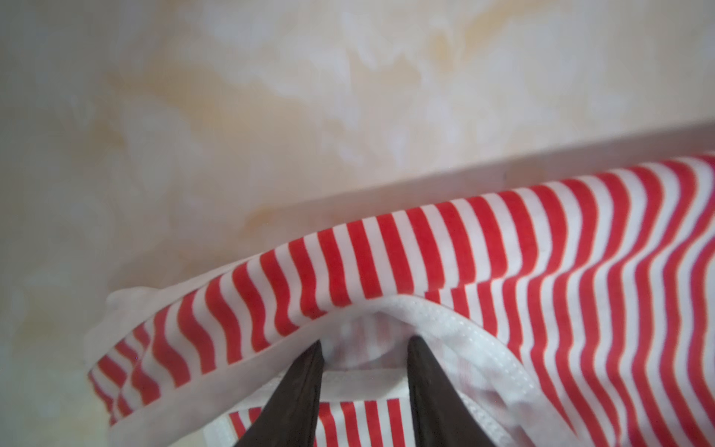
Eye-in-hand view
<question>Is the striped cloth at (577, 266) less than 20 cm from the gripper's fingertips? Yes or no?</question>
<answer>yes</answer>
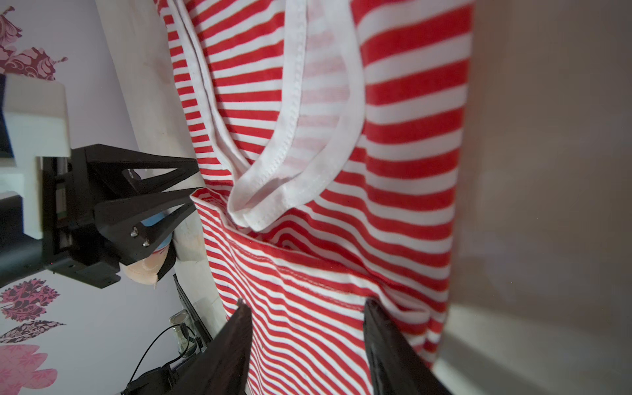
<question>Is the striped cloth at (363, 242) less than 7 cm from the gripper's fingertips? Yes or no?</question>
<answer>yes</answer>
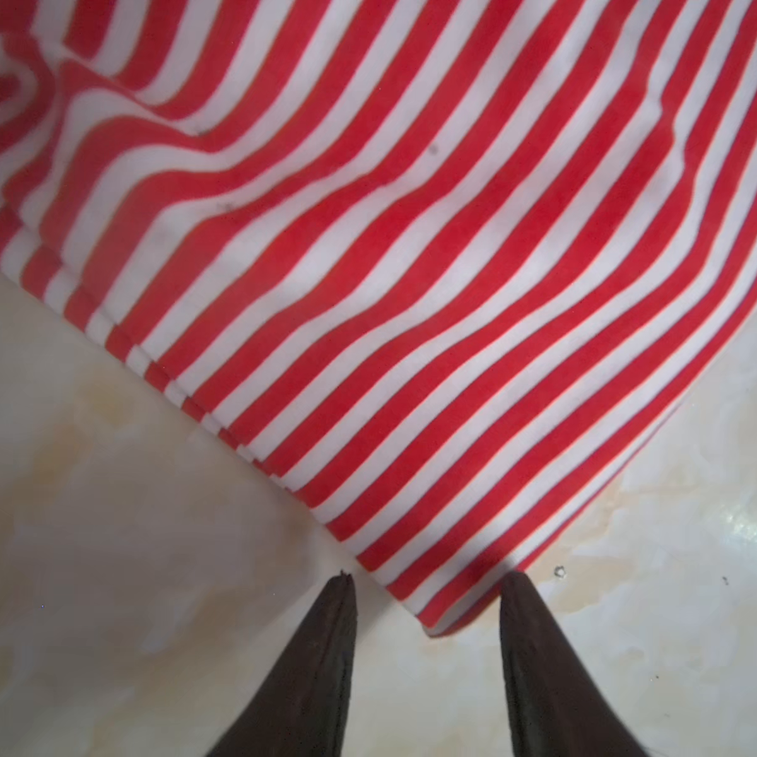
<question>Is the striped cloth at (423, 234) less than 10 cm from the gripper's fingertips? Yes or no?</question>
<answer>yes</answer>
